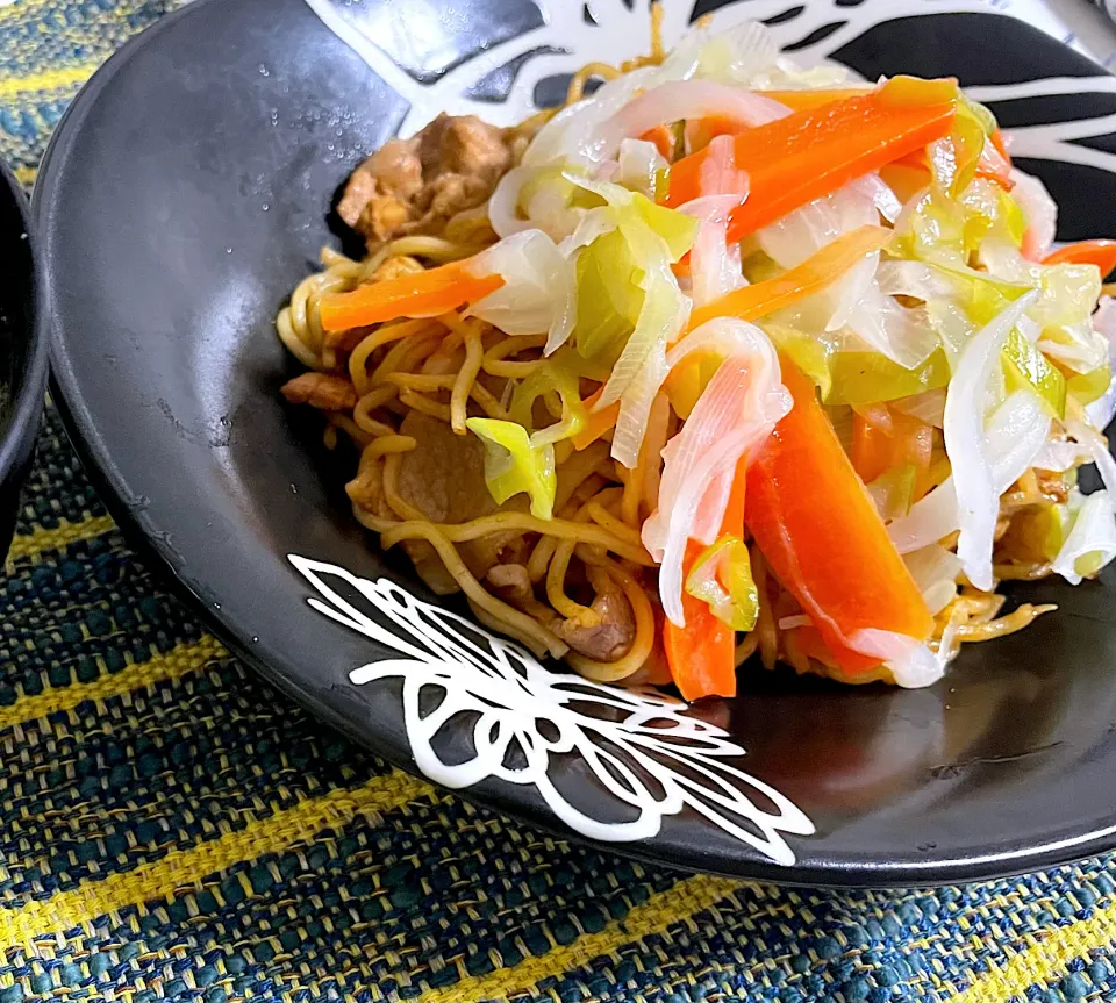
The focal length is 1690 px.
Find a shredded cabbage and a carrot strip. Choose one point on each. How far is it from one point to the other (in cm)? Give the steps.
Shredded cabbage: pixel (516, 464), depth ≈ 28.1 cm
Carrot strip: pixel (827, 531), depth ≈ 28.6 cm
Difference across the image ≈ 5.4 cm
Depth difference = 28.6 - 28.1 = 0.5 cm
Distance = √(difference across the image² + depth difference²) = √(5.4² + 0.5²) = 5.4 cm
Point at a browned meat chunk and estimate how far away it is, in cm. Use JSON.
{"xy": [449, 495], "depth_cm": 30.4}
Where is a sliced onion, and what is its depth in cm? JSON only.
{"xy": [712, 445], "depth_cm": 27.8}
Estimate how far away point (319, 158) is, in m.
0.329
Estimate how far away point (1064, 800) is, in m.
0.253
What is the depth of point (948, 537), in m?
0.307
